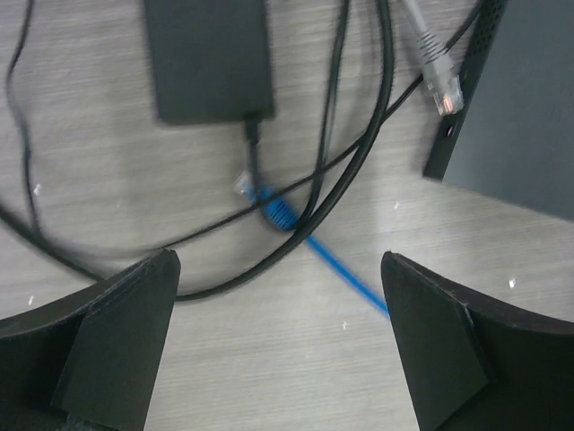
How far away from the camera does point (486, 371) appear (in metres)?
0.073

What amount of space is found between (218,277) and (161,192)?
2.49 inches

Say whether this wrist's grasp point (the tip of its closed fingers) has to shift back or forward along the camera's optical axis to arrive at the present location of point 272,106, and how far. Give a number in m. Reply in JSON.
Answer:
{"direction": "forward", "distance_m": 0.028}

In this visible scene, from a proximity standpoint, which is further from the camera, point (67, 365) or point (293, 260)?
point (293, 260)

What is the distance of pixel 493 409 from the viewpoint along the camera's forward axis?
0.073 metres

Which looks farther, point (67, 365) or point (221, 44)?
point (221, 44)

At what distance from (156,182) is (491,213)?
207mm

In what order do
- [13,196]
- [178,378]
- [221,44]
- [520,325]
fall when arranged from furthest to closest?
[178,378] > [13,196] > [221,44] > [520,325]

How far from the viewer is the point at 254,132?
0.189m

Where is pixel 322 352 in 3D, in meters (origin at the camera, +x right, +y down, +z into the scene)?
(0.023, 0.091, 0.236)

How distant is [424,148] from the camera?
21.0 centimetres

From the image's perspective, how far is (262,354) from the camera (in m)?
0.235

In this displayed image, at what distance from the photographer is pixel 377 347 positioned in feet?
0.775

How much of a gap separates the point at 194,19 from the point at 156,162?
0.082m

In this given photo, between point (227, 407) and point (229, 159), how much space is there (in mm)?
170

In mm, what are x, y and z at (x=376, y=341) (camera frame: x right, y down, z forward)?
(59, 83, 235)

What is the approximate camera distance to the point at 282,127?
20.6cm

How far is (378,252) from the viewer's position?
0.729 ft

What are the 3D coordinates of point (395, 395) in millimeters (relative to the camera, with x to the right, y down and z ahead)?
(75, 124, 244)

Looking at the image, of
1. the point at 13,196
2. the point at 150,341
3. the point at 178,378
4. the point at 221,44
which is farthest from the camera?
the point at 178,378

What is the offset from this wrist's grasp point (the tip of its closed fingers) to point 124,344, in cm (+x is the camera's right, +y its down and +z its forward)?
(-4.3, 1.8, -5.1)

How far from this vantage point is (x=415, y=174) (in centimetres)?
21.3

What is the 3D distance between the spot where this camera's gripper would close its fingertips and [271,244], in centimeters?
7.1

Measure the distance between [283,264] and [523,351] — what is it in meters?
0.167

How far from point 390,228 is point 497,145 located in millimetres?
74

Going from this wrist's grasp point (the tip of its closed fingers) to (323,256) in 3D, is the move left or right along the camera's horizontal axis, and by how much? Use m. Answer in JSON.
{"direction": "right", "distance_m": 0.026}

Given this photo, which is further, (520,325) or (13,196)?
(13,196)
